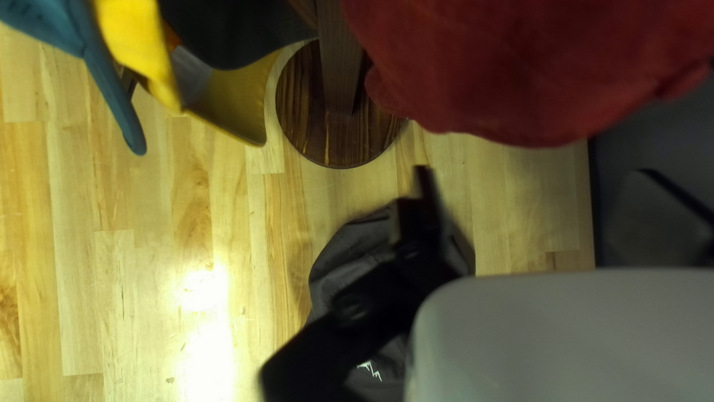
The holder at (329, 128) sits 18.3in from the camera.
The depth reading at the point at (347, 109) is 17.2in.
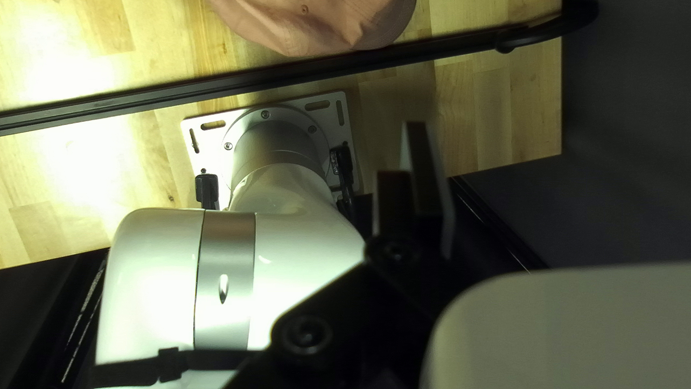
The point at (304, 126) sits 23.9in from the camera.
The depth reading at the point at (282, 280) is 14.8in.
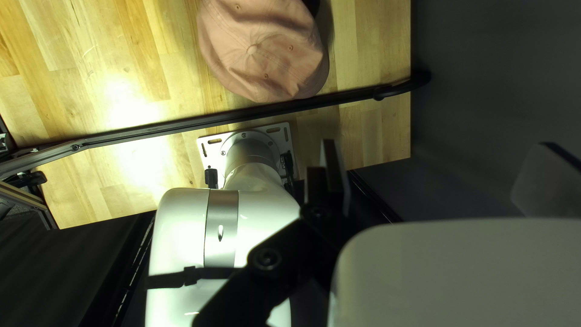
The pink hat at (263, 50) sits 18.5in from the camera.
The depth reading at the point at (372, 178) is 41.6in.
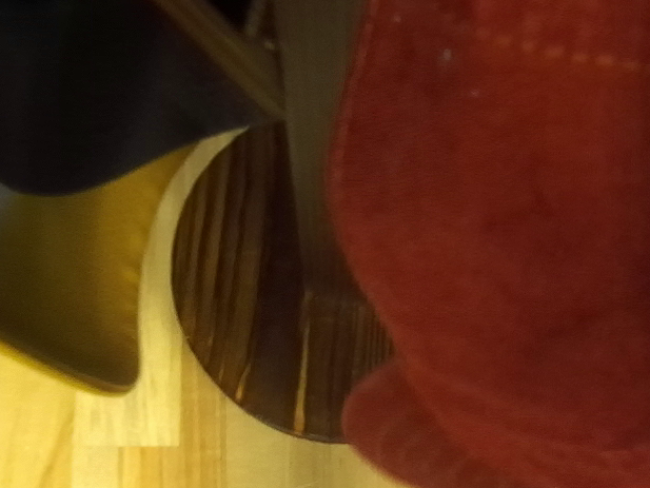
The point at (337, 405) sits 19.3in from the camera.
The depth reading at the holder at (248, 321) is 19.5in.
